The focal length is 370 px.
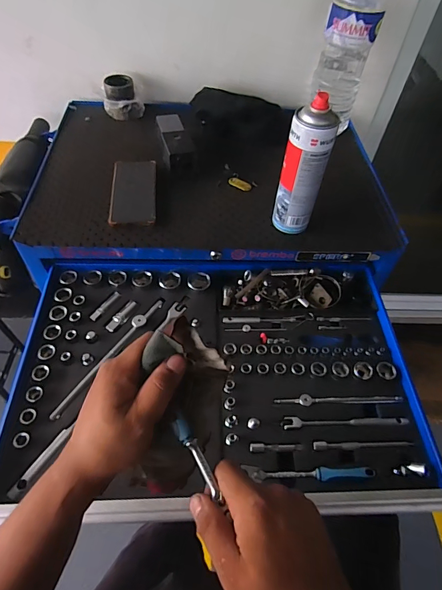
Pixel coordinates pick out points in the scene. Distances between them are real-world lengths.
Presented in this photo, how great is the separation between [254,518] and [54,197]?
61.4cm

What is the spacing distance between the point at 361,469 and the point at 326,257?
34.1cm

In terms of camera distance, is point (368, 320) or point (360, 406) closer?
point (360, 406)

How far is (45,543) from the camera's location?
28.8cm

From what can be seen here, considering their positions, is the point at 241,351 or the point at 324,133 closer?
the point at 324,133

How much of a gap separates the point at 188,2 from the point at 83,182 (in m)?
0.45

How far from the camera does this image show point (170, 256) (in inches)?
27.69

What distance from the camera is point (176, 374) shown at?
30.5 centimetres

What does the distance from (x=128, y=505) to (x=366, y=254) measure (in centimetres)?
53.1

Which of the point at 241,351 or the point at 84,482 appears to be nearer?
the point at 84,482

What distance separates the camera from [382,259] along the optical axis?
0.68m

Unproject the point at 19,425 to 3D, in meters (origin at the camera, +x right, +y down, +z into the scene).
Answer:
(-0.268, 0.173, 0.488)

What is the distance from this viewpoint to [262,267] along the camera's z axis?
0.66 metres

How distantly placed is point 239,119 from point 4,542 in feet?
2.49

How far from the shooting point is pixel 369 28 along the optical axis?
0.67 meters

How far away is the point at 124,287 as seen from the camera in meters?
0.65

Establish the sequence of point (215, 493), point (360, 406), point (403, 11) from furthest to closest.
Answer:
1. point (403, 11)
2. point (360, 406)
3. point (215, 493)

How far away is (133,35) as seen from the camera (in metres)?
0.81

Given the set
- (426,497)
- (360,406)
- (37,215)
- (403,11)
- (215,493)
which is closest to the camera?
(215,493)

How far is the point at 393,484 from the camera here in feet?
1.57

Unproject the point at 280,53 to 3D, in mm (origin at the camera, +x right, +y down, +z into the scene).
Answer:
(131, -535, 813)

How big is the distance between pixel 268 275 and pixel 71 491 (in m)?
0.47

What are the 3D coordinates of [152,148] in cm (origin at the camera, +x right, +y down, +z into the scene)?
(-14.2, -30.3, 76.4)
